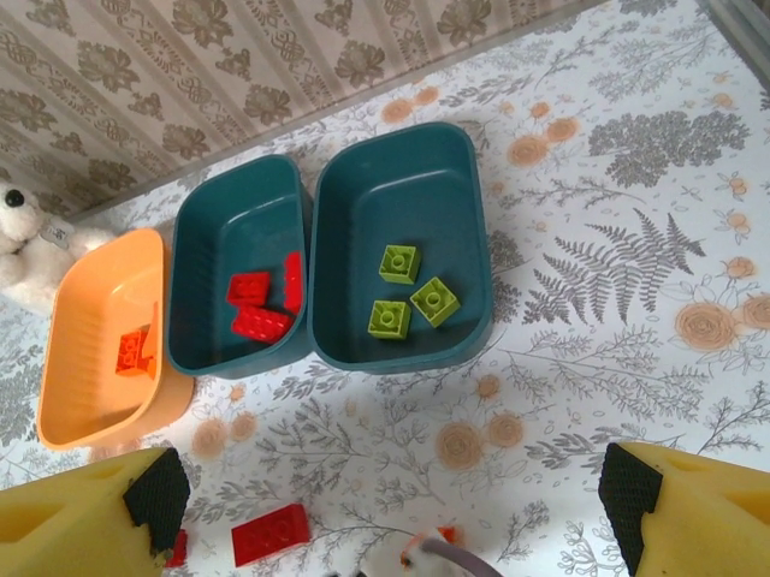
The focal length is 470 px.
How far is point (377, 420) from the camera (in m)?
0.427
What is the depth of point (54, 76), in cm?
57.4
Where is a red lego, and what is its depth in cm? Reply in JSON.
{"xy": [268, 534], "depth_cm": 39.7}
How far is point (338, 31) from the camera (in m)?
0.568
